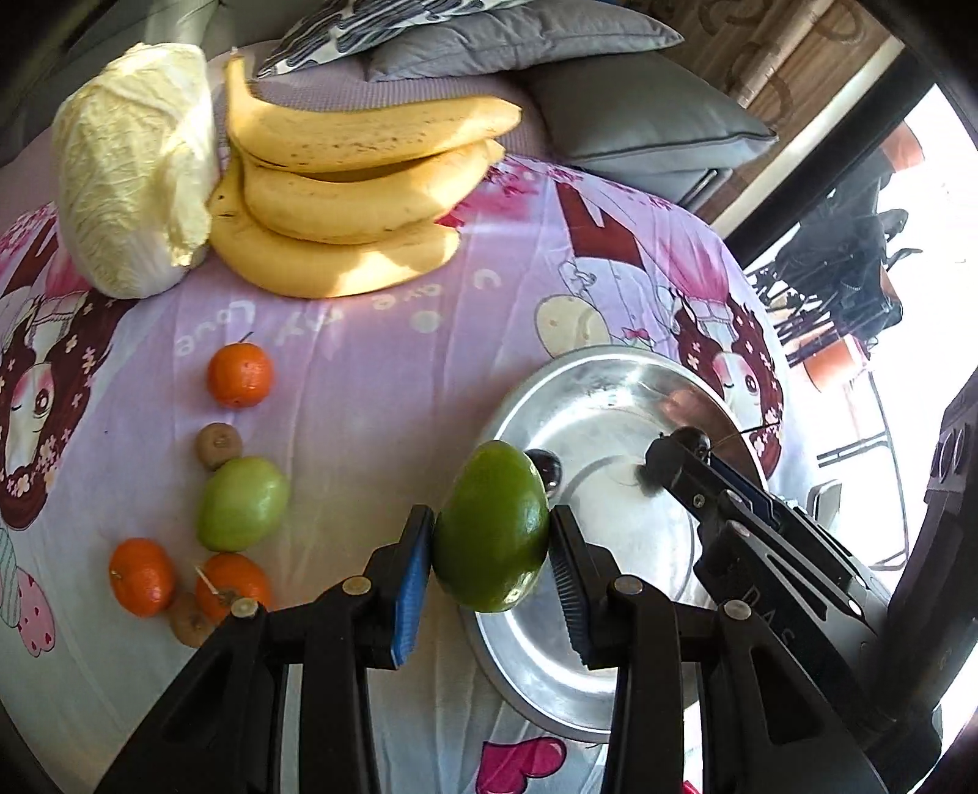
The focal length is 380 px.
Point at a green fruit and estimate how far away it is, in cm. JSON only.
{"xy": [490, 530], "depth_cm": 10.4}
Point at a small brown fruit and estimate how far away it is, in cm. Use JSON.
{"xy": [219, 442], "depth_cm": 14.6}
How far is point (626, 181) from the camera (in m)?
0.388
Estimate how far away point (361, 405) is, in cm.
19.2
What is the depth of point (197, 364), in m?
0.167
